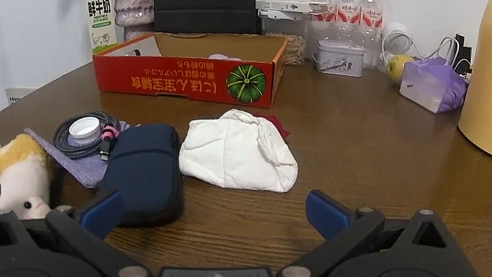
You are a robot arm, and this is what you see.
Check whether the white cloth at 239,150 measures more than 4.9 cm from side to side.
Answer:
Yes
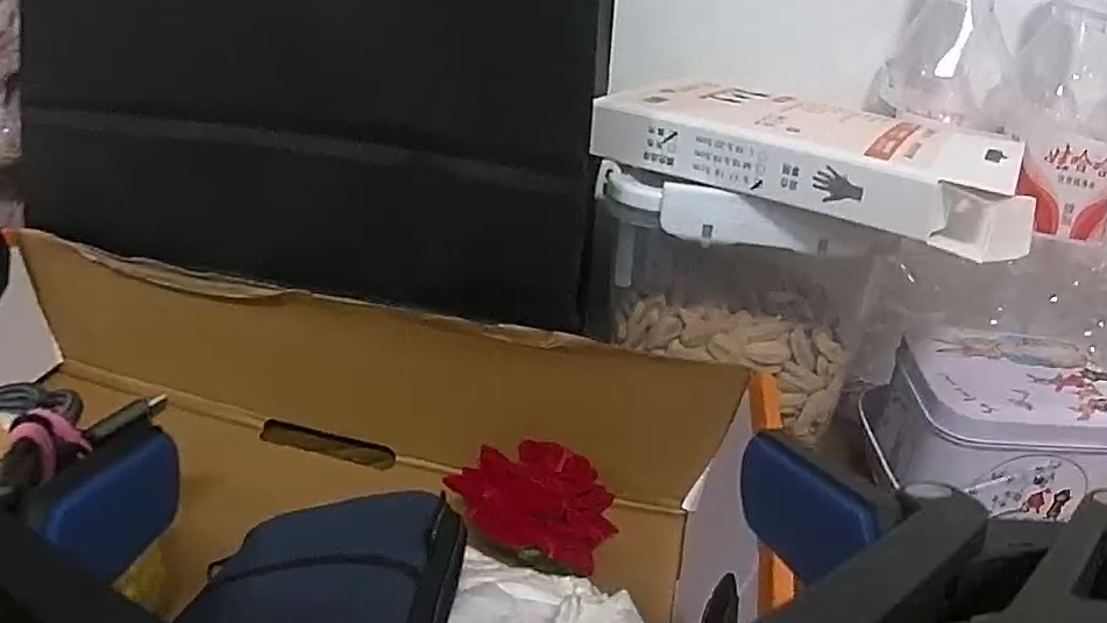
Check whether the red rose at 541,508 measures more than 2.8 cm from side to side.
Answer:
Yes
